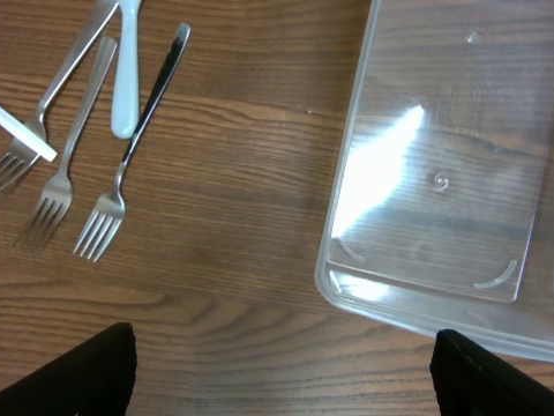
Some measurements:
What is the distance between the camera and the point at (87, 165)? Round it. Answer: It's roughly 0.31 m from the lens.
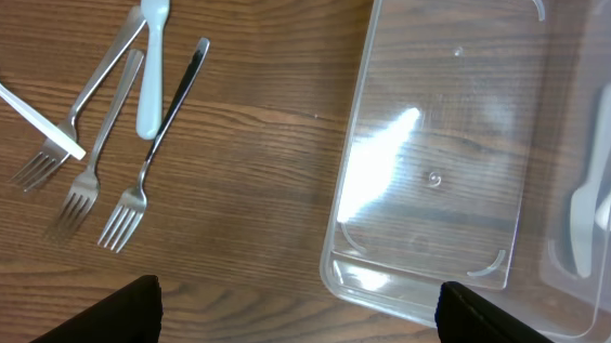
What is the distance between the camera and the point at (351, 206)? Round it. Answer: It's roughly 0.31 m from the lens.
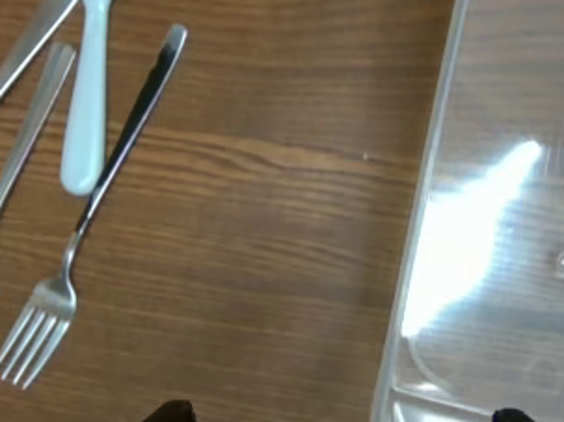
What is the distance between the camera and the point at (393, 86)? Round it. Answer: It's roughly 0.32 m from the lens.
